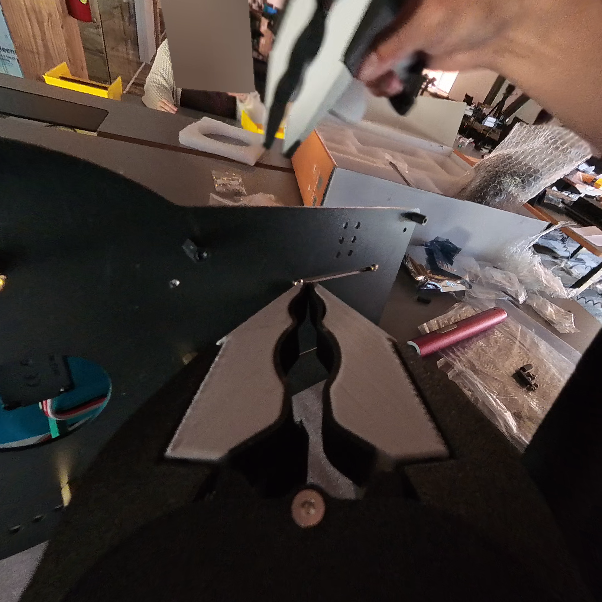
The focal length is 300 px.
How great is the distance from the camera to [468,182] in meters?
0.494

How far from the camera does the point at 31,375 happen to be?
96 millimetres

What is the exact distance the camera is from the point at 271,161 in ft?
1.762

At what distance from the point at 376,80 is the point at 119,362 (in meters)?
0.274

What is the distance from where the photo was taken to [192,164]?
1.469 ft

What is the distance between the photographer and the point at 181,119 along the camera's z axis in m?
0.571

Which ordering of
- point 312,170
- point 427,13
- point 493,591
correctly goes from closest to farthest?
point 493,591, point 427,13, point 312,170

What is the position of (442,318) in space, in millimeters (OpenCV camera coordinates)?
(158, 20, 324)

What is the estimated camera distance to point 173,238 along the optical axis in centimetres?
10.2

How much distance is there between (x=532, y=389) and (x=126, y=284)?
13.71 inches

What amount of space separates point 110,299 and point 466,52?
30.4cm

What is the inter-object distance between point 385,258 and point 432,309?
0.174m

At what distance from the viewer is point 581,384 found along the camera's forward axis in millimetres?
176

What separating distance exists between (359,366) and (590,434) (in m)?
0.180

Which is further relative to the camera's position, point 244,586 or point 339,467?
point 339,467

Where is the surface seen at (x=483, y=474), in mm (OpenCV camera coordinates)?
(37, 35, 57)

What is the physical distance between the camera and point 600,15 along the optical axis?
210mm

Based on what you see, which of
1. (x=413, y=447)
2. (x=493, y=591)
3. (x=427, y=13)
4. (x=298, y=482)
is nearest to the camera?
(x=493, y=591)

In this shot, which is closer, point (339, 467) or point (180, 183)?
point (339, 467)

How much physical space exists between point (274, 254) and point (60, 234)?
0.072 metres

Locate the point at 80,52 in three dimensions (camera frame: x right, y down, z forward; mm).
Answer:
(-1422, -1610, 2084)

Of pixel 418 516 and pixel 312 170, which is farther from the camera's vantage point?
pixel 312 170

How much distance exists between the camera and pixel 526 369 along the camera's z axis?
0.293m
